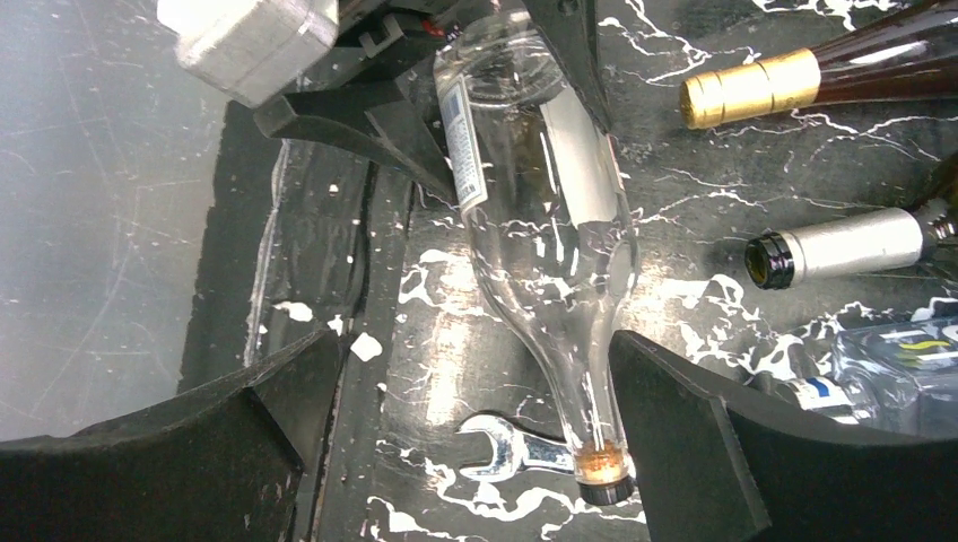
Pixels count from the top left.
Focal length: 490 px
Which of the wrench near column 523, row 451 or the gold-capped dark bottle near column 889, row 61 survives longer if the picture is cropped upward from its bottom? Format: JSON
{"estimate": "the gold-capped dark bottle"}
Which way would you flick the gold-capped dark bottle near column 889, row 61, left or right from the camera's view, to shrink its gap to the wrench near column 523, row 451? Format: JSON
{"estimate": "left"}
If the wrench near column 523, row 451 were knocked directly away from the gold-capped dark bottle near column 889, row 61, would it slide toward the left or right edge of the picture? Format: JSON
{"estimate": "left"}
